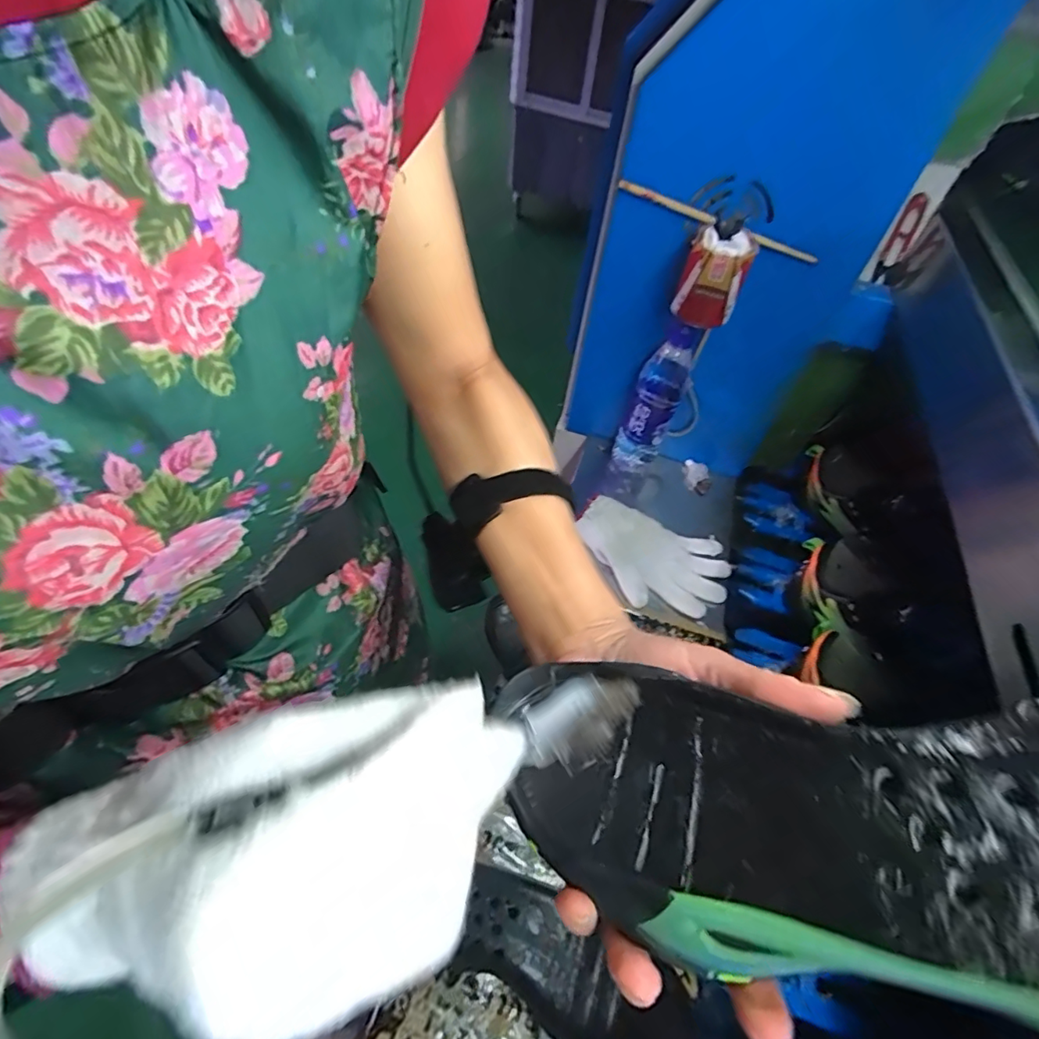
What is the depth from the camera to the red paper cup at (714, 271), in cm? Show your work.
Edges: (745, 228), (701, 329)
Physical size across the view ≈ 12.2 cm
Size in pixels = sqrt((745 - 701)^2 + (329 - 228)^2) = 110 px
Focal length ≈ 550 px
Distance = focal length * physical size / size in pixels = 550 * 12.2 / 110 = 61.0 cm
